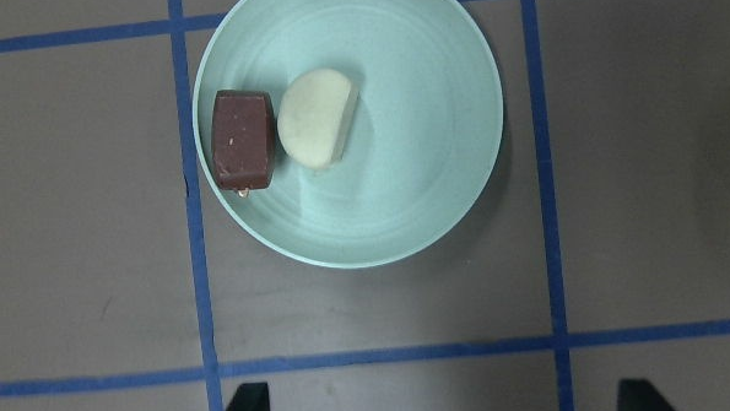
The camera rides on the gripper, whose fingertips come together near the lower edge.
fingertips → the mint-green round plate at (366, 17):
0.284 meters.
